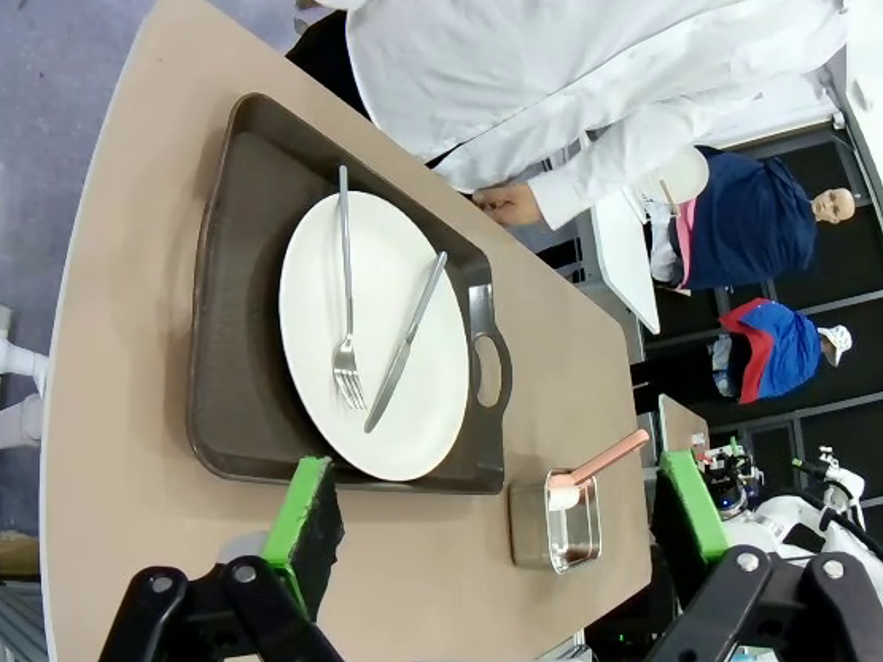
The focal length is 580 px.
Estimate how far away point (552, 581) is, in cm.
72.2
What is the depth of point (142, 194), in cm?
32.5
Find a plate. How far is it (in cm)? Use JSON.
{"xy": [312, 301], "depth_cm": 43.6}
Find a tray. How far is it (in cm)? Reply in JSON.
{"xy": [236, 317], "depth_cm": 37.9}
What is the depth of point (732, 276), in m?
2.28
